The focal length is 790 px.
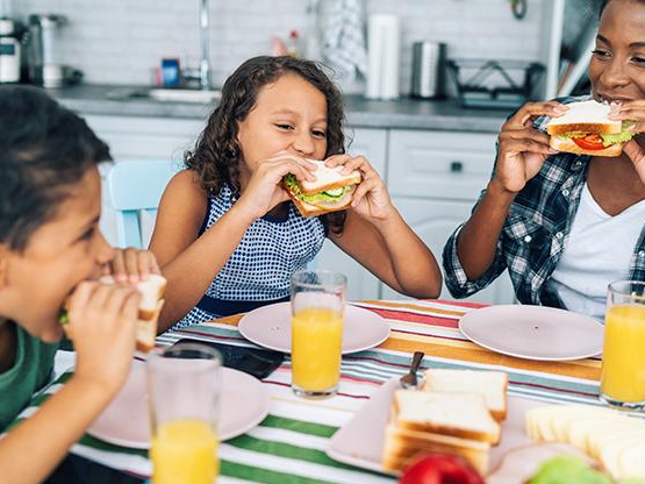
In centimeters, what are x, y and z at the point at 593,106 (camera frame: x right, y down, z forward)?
(57, -29, 167)

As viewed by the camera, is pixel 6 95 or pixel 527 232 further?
pixel 527 232

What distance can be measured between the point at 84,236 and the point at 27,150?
0.12m

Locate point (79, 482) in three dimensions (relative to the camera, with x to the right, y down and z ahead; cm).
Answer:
(-26, 26, 85)

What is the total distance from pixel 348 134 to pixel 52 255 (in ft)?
6.81

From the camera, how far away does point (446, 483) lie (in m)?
0.67

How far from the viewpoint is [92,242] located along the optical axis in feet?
3.18

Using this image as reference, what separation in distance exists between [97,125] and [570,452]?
2.56 meters

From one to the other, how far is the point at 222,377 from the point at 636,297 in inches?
23.4

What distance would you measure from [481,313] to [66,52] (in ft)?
9.35

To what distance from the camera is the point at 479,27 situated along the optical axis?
11.1 feet

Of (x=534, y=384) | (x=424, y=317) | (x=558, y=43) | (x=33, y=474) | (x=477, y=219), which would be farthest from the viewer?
(x=558, y=43)

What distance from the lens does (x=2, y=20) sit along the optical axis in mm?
3394

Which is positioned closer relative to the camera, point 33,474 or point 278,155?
point 33,474

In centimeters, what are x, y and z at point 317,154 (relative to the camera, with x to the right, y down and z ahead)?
(-1, -19, 171)

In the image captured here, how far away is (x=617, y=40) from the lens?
159cm

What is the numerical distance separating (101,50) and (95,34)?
77 mm

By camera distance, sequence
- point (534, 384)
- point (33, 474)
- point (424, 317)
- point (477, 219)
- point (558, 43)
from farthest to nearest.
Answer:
1. point (558, 43)
2. point (477, 219)
3. point (424, 317)
4. point (534, 384)
5. point (33, 474)

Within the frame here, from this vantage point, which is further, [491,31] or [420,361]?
[491,31]

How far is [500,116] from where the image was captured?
9.34 ft

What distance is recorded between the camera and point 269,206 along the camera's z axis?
154cm

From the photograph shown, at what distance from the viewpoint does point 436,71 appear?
10.9 ft

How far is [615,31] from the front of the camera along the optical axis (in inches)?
62.9
